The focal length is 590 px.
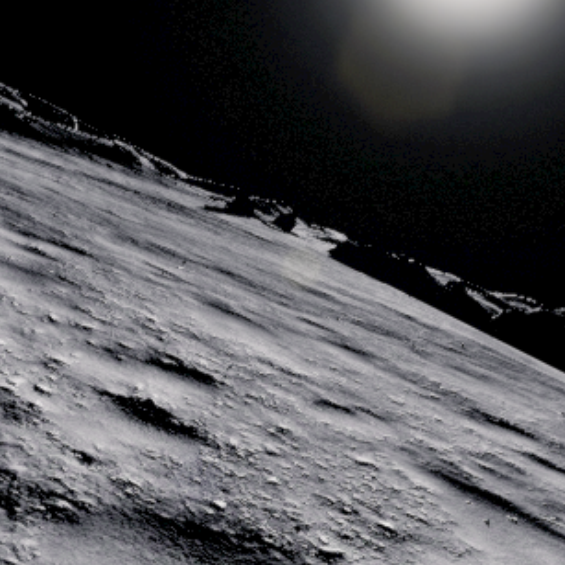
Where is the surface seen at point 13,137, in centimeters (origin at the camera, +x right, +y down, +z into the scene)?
(-1582, -828, 3527)

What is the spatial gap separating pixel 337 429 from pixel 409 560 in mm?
1618

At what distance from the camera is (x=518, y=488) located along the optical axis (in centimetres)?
446

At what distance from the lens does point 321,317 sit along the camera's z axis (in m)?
9.87

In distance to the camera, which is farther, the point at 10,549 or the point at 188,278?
the point at 188,278

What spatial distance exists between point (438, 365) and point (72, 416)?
7.35 m

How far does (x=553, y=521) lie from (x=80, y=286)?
14.9ft

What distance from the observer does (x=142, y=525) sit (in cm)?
214

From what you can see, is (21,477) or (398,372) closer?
(21,477)

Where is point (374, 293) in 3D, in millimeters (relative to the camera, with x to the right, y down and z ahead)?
(2942, 483, 19298)

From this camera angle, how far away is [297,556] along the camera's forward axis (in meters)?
2.33

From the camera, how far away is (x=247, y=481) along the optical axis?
2855 millimetres

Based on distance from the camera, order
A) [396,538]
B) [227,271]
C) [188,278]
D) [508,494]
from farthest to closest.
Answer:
[227,271], [188,278], [508,494], [396,538]

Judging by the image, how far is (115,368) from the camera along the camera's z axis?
12.4 ft

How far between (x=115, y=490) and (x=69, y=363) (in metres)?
1.44

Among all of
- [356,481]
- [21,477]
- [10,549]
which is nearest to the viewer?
[10,549]

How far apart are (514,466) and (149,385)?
3303 mm

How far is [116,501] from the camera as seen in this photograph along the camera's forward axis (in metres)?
2.24

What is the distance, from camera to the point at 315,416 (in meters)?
4.36

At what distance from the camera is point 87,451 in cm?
255

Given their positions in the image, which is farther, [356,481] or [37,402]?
[356,481]

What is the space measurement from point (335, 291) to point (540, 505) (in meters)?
11.4

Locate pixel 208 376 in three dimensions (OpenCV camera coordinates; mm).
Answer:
(-562, 730, 4375)
